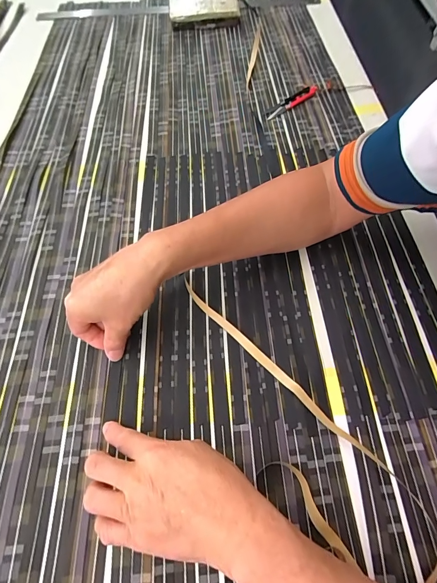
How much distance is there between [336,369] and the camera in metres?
0.34

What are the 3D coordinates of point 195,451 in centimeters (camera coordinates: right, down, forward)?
(-1.8, 12.4, 25.8)

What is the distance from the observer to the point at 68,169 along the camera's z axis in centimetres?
49.2

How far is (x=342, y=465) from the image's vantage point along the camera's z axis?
11.69 inches

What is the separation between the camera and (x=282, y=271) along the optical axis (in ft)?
1.31

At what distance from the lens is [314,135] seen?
1.704 ft

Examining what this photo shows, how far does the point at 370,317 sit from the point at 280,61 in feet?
1.74

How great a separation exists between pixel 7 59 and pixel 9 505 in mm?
904

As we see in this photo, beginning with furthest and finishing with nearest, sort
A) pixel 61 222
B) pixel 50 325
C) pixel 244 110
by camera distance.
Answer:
pixel 244 110
pixel 61 222
pixel 50 325

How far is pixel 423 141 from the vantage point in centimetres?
27.0

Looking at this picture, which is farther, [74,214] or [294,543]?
[74,214]

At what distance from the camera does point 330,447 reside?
0.996 feet

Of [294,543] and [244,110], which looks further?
[244,110]

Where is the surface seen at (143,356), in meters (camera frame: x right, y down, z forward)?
(-0.079, 0.069, 0.350)

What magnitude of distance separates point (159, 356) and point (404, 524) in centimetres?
26.1

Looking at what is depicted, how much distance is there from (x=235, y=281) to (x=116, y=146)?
0.30m

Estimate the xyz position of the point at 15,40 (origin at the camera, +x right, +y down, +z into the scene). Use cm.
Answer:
(-44.5, -54.9, 72.9)

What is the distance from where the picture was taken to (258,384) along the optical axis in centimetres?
33.5

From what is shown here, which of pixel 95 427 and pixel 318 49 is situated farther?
pixel 318 49

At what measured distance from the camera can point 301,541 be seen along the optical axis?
0.22 m

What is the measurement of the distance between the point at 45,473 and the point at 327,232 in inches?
14.65

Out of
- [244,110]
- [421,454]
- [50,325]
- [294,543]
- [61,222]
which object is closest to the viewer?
[294,543]

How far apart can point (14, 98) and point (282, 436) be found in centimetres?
98.2
